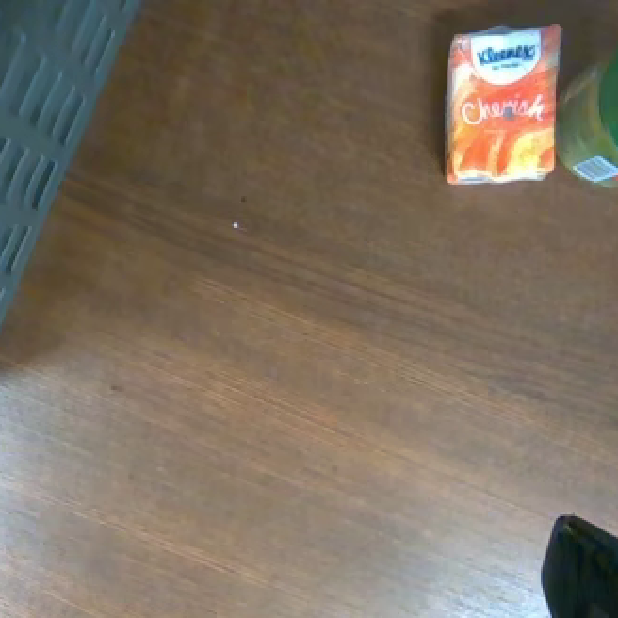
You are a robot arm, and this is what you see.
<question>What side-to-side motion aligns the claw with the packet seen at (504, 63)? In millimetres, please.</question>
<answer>Close to 133 millimeters right.</answer>
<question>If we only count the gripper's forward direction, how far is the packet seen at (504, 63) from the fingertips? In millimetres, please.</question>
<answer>Still 276 millimeters.</answer>
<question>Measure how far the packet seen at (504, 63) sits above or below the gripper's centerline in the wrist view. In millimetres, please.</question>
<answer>63 millimeters up relative to the gripper axis.</answer>
